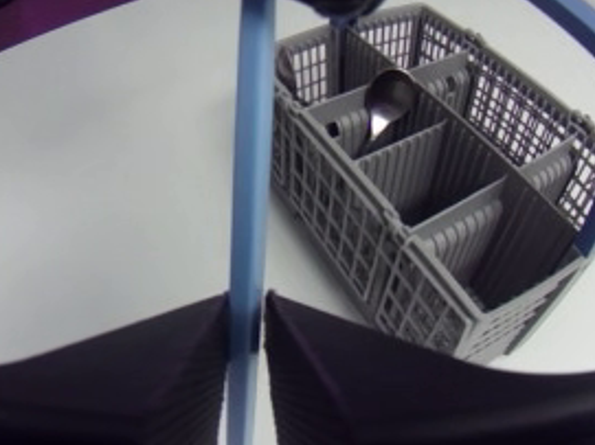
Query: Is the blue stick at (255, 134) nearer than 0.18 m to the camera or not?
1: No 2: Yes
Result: 2
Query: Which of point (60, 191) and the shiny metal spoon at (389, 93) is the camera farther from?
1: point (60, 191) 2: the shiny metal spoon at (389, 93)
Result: 1
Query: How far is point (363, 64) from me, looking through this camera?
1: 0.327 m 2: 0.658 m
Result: 1
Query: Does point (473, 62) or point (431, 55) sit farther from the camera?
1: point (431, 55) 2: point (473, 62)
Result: 1
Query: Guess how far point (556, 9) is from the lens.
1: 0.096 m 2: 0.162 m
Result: 2
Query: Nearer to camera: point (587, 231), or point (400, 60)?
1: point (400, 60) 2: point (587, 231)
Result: 2
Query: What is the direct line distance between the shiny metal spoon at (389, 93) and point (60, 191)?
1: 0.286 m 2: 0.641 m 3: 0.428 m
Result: 1
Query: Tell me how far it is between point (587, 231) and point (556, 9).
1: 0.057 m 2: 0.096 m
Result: 2
